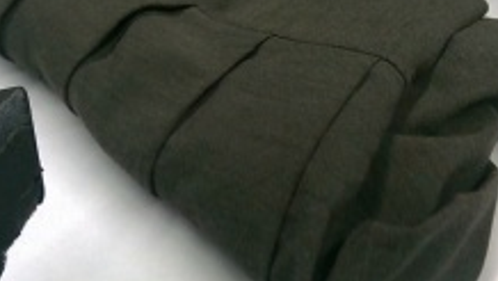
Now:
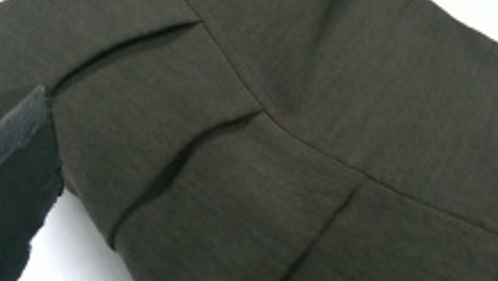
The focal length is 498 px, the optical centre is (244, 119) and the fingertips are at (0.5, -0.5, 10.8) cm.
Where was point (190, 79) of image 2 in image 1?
out of view
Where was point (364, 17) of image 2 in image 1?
out of view
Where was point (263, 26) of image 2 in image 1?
out of view
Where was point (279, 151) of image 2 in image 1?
[205, 28]
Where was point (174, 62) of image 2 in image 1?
out of view
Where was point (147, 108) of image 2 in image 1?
out of view
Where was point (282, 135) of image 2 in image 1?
[207, 20]
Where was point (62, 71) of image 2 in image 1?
out of view
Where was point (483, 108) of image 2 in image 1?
[383, 4]
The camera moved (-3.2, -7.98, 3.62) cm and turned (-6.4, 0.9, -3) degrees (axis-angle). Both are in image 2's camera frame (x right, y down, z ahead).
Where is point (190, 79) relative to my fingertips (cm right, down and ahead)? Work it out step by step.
Match in image 1: out of view, so can't triangulate
Depth ≈ 19.0 cm
Right of the camera = (x − centre x) × depth / focal length = (190 − 244) × 19.0 / 498 = -2.1 cm
Down from the camera = (y − centre y) × depth / focal length = (79 − 119) × 19.0 / 498 = -1.5 cm
From the fingertips = (right, down, depth) − fingertips = (-2.1, -1.5, 19.0) − (0.5, -0.5, 10.8) = (-2.6, -1.0, 8.2) cm
Would the fingertips close on that exact spot? no
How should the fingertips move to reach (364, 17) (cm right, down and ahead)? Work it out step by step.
Match in image 1: out of view, so can't triangulate
Depth ≈ 24.3 cm
Right of the camera = (x − centre x) × depth / focal length = (364 − 244) × 24.3 / 498 = 5.9 cm
Down from the camera = (y − centre y) × depth / focal length = (17 − 119) × 24.3 / 498 = -5.0 cm
From the fingertips = (right, down, depth) − fingertips = (5.9, -5.0, 24.3) − (0.5, -0.5, 10.8) = (5.4, -4.5, 13.5) cm
Would the fingertips close on that exact spot? no
